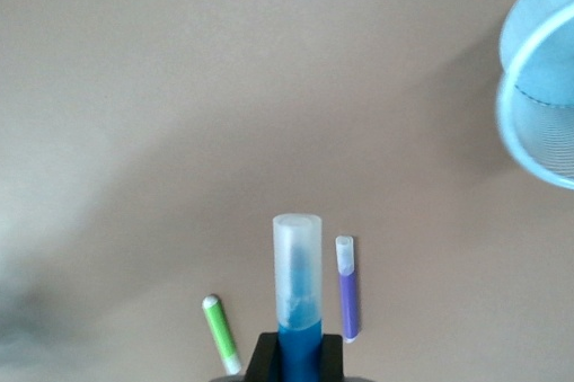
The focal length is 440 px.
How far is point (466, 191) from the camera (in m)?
0.332
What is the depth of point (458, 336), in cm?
42.2
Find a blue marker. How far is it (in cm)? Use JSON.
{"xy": [298, 231], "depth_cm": 14.0}
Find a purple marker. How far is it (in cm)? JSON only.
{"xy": [345, 242], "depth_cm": 38.7}
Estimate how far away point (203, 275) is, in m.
0.476
